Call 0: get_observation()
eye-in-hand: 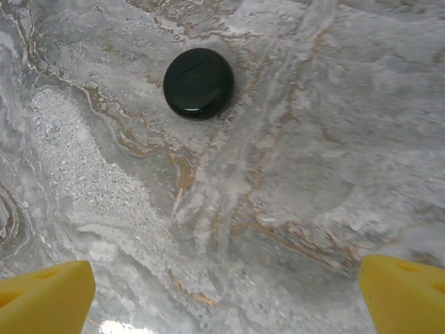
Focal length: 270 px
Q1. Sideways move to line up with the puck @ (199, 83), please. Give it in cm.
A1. left: 1.7 cm

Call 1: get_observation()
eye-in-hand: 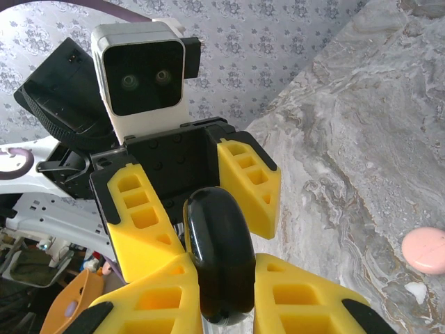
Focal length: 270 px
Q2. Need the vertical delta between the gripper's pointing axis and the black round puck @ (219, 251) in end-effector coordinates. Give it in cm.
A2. up: 1.7 cm

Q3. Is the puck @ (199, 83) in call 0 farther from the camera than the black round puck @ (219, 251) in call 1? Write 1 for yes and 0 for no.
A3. 1

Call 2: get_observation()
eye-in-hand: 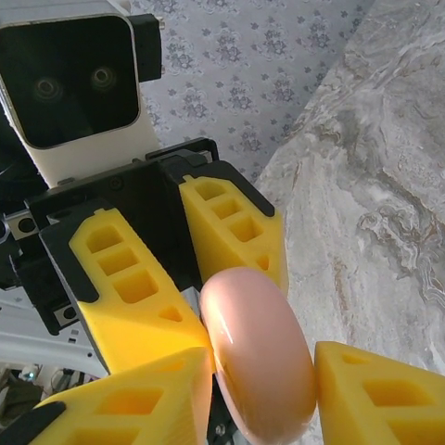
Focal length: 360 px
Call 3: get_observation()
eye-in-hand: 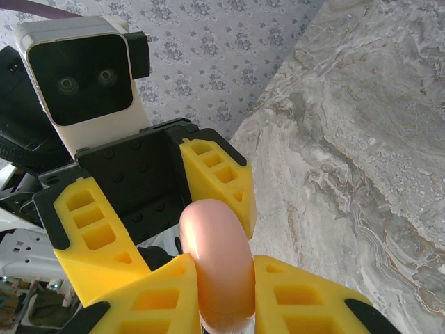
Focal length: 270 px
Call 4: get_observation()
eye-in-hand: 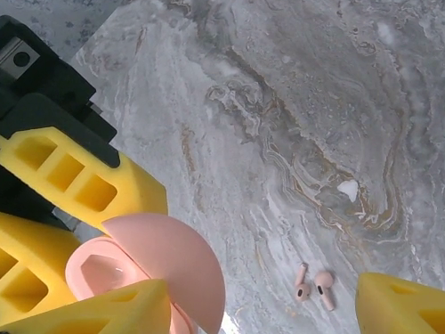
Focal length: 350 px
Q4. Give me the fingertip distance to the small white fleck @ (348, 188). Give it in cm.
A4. 25.8 cm

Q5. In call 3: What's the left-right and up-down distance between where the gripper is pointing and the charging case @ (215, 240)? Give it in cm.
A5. left: 0.4 cm, then up: 1.6 cm

